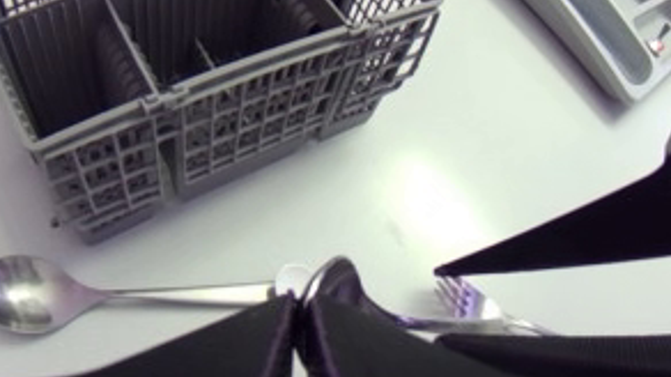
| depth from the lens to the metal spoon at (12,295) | 22.5cm. |
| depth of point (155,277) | 27.7cm. |
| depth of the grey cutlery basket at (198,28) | 27.7cm. |
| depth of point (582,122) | 42.3cm. |
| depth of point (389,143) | 35.7cm. |
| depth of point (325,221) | 31.8cm. |
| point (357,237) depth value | 31.9cm. |
